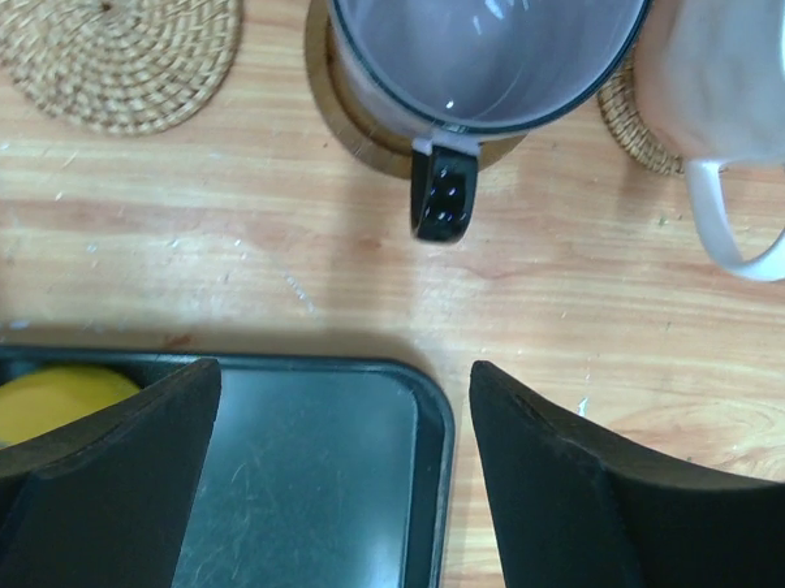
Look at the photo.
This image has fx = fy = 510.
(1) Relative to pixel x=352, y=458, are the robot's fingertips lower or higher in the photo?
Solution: Higher
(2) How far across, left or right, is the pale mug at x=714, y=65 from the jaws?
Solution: 0.120 meters to the right
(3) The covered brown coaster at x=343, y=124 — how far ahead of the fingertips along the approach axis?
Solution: 0.122 meters
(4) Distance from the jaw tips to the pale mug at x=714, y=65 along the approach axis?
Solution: 0.085 meters
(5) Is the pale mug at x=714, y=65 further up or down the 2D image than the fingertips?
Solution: Up
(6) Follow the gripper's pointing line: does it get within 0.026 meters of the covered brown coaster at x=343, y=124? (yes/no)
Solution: Yes
